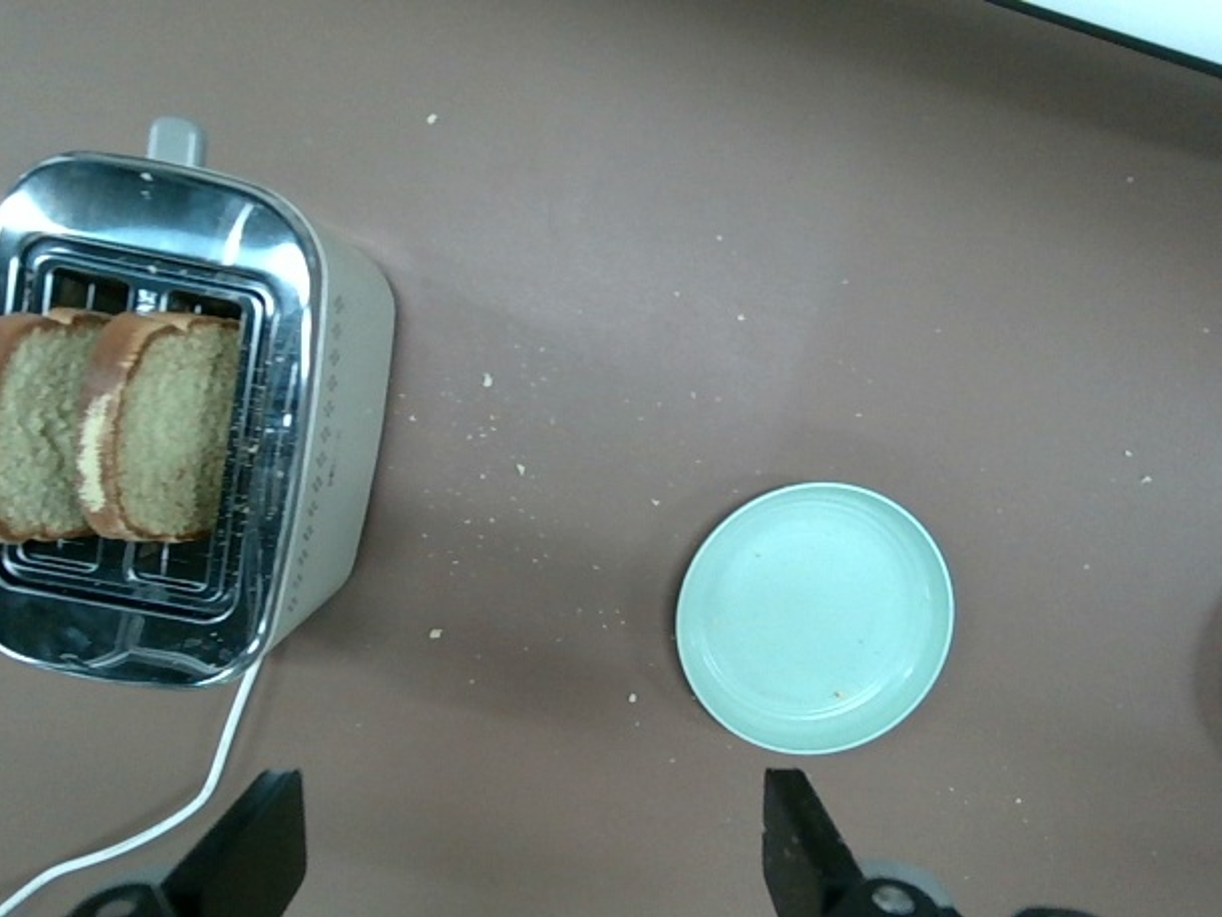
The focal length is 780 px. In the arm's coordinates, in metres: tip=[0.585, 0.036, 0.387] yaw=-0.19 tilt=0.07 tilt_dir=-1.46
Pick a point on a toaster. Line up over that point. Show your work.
Toaster: pixel (350, 433)
Where the gripper would land: (560, 495)
Gap right in the picture ≈ -0.117 m
Gap up in the picture ≈ 0.055 m
Picture right, in the arm's axes = (cos(yaw), sin(yaw)) = (cos(-0.19), sin(-0.19)) = (0.982, -0.189)
Picture up, in the arm's axes = (-sin(yaw), cos(yaw)) = (0.189, 0.982)
Move = gap right * picture right + gap up * picture up = -0.117 * (0.982, -0.189) + 0.055 * (0.189, 0.982) = (-0.104, 0.076) m
New position = tip + move = (0.585, 0.036) + (-0.104, 0.076) = (0.481, 0.112) m
Length of the move = sqrt((-0.104)^2 + 0.076^2) = 0.129 m
Lined up already (within 0.02 m)? 0.129 >= 0.02, so no
